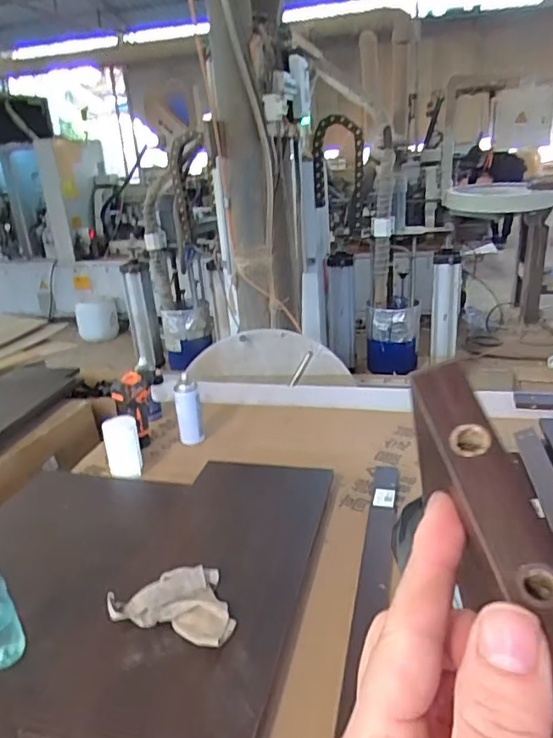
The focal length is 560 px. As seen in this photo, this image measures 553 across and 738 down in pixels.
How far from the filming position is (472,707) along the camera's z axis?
0.437 feet

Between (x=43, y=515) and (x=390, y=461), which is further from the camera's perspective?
(x=390, y=461)

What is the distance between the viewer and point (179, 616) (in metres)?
0.861

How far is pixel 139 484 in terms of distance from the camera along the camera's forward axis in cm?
130.3

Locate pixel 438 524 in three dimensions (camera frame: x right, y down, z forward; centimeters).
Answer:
(5.3, 5.1, 18.2)

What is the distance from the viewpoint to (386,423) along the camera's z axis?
1558 millimetres

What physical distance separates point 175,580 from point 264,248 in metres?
1.424

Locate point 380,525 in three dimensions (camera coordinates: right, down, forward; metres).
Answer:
(0.210, 0.316, 1.127)

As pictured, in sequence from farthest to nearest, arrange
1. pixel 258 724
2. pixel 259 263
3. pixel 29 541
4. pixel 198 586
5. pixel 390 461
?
pixel 259 263 → pixel 390 461 → pixel 29 541 → pixel 198 586 → pixel 258 724

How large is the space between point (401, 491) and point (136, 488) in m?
0.604

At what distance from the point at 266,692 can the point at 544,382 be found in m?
2.222

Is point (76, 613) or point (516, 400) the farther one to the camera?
point (516, 400)

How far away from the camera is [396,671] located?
157mm

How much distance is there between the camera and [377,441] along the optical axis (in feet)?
4.856

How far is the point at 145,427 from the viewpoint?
1.532 meters

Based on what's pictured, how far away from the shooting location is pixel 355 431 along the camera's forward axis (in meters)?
1.535

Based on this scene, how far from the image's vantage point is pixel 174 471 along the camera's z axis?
1338mm

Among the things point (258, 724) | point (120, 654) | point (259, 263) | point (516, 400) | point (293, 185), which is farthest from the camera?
point (293, 185)

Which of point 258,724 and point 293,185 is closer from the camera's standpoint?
point 258,724

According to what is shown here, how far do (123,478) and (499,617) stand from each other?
130.1 centimetres

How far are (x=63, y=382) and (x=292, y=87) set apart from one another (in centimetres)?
143.4

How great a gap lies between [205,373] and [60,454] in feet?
2.362

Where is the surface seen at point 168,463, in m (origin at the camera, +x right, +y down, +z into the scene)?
(-0.269, 0.235, 1.385)
